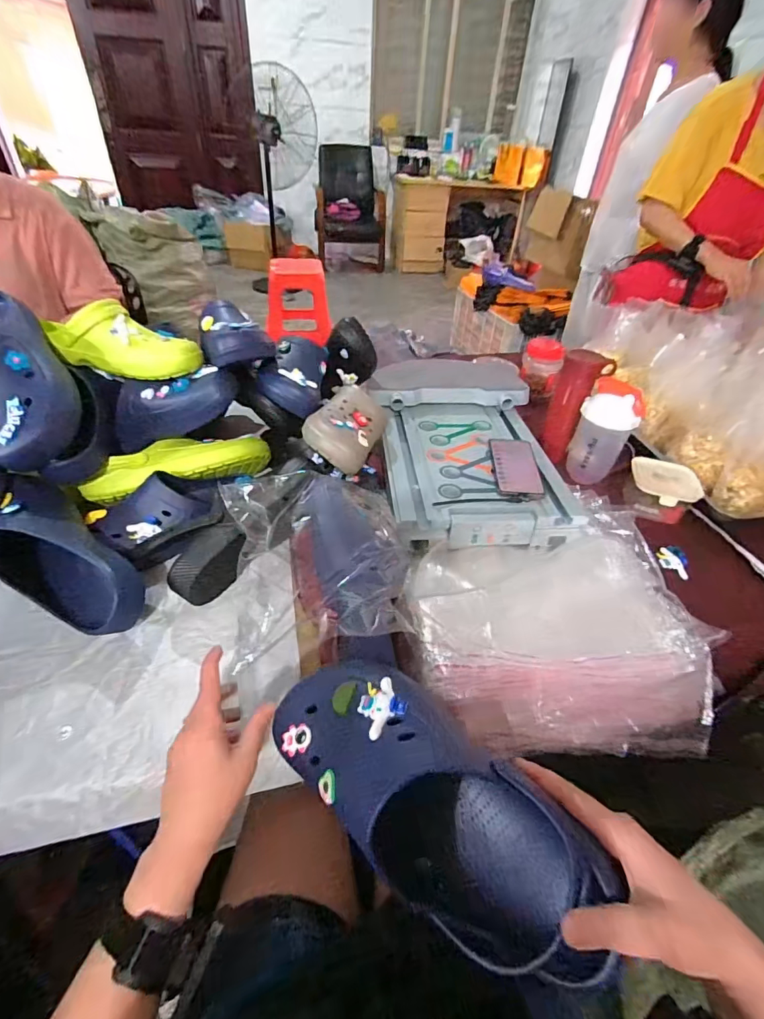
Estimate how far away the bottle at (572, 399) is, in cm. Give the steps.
Edges: (600, 354), (545, 453)
Actual span ≈ 21.9 cm
Span in pixels = √((600 − 545)² + (453 − 354)²) = 113 px
Focal length ≈ 450 px
Depth = focal length × actual span / span in pixels = 450 × 21.9 / 113 = 87.2 cm
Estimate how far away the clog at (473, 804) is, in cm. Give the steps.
Edges: (293, 687), (617, 971)
Actual span ≈ 34.9 cm
Span in pixels = √((617 − 293)² + (971 − 687)²) = 431 px
Depth = focal length × actual span / span in pixels = 450 × 34.9 / 431 = 36.4 cm
